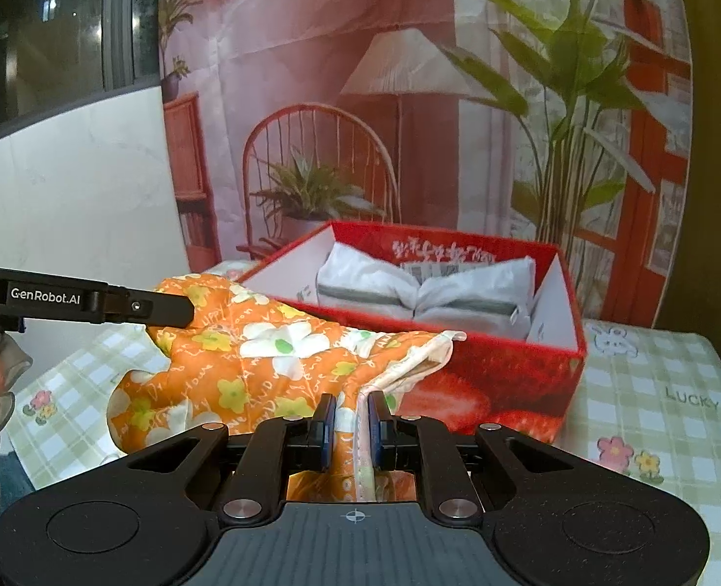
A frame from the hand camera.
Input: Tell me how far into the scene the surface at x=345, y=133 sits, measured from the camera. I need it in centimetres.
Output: Around 66 cm
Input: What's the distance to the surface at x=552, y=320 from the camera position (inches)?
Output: Around 12 in
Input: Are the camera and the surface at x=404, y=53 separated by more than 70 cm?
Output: No
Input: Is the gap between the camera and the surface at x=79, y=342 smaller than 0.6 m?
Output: No
